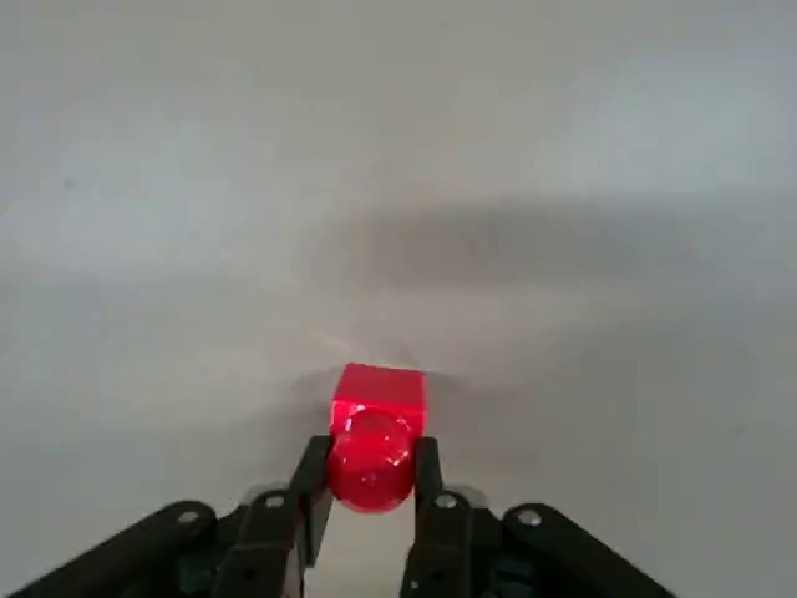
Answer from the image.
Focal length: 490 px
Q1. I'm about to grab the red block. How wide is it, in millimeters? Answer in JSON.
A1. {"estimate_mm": 27}

